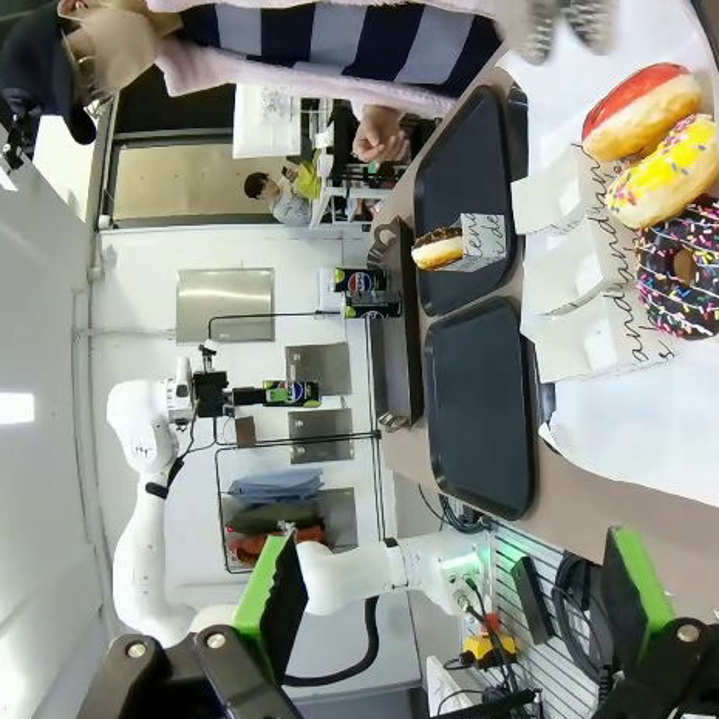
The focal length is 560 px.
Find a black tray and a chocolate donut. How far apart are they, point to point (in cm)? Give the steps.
Black tray: pixel (481, 433), depth ≈ 72.5 cm
Chocolate donut: pixel (693, 255), depth ≈ 30.9 cm
Offset across the image ≈ 17.2 cm
Depth offset = 72.5 - 30.9 = 41.6 cm
Total distance = √(offset across the image² + depth offset²) = √(17.2² + 41.6²) = 45.0 cm
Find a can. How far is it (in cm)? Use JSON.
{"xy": [350, 279], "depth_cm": 110.0}
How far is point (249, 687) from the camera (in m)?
0.083
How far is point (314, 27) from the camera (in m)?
0.665
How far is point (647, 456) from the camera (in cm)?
38.8
